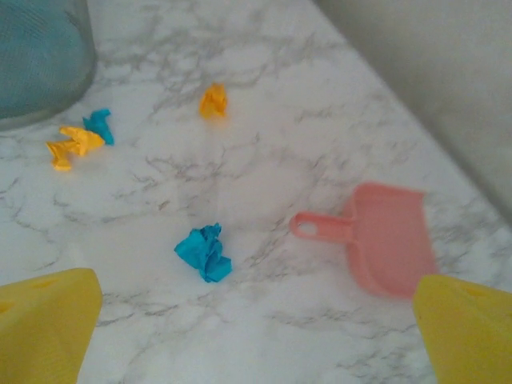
Quick check: the orange scrap at (213, 102) wider than 0.8 inches? Answer yes or no. Answer: Yes.
camera to the pink dustpan at (392, 240) distance pls Answer: 15.0 inches.
What is the distance between the camera and the blue scrap at (205, 253)? Answer: 12.0 inches.
Camera distance of the orange scrap at (213, 102)? Answer: 15.8 inches.
